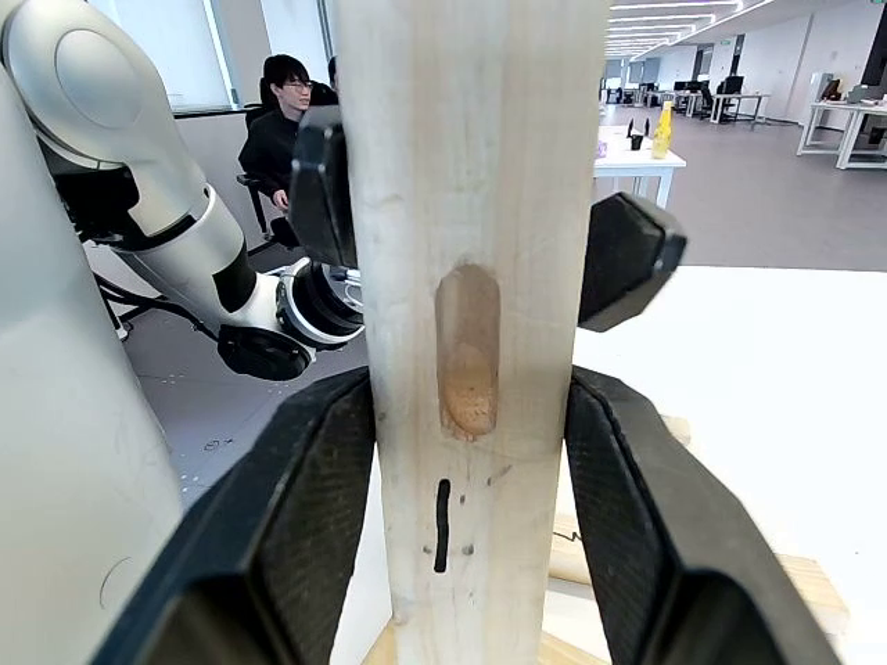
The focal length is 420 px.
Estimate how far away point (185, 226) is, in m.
0.26
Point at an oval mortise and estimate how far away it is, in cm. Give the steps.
Location: (466, 348)
Endpoints: (468, 263), (468, 438)
Apparent size = 438 - 263 = 175 px
Real size: about 3.5 cm
Depth = focal length * real size / apparent size = 420 * 3.5 / 175 = 8.4 cm
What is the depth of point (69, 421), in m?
0.16
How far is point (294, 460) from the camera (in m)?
0.06
